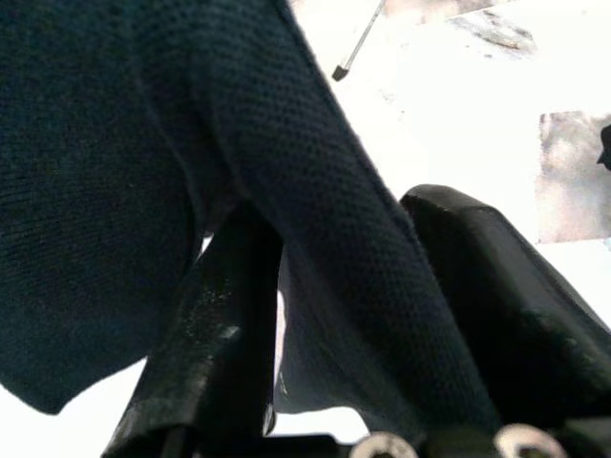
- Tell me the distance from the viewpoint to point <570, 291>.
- The camera is 6.1 centimeters from point <570, 291>.
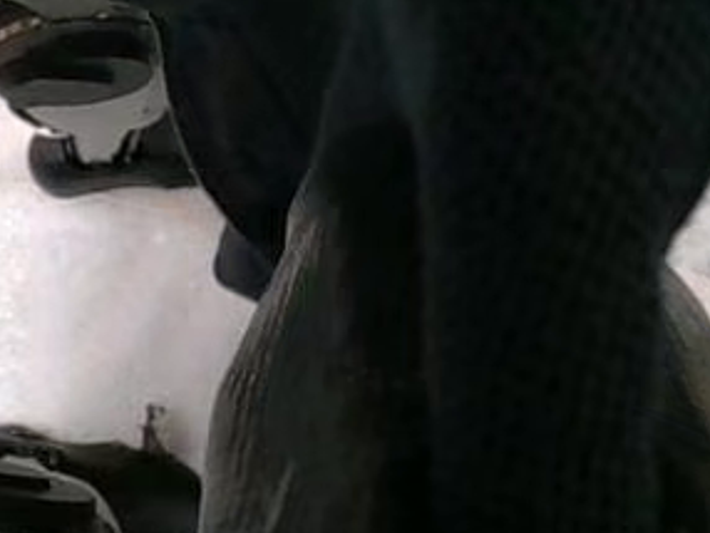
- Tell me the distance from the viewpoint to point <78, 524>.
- The camera is 40.0 centimeters from point <78, 524>.
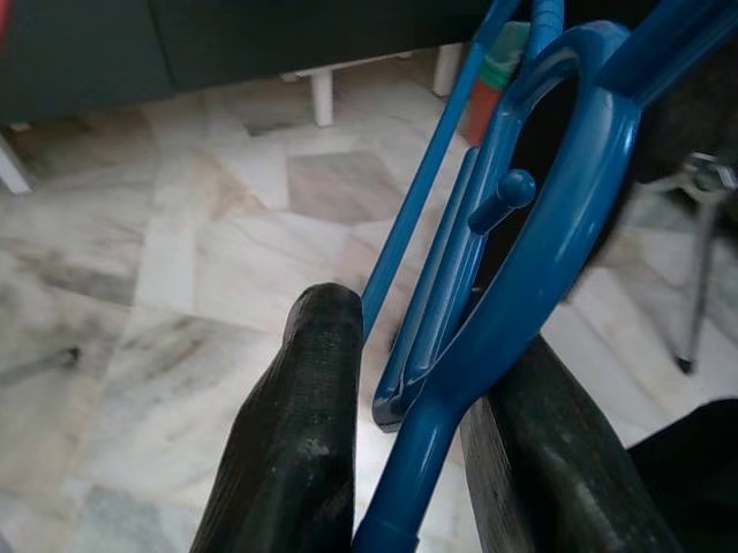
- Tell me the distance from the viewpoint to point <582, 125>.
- The camera is 6.4 centimeters from point <582, 125>.
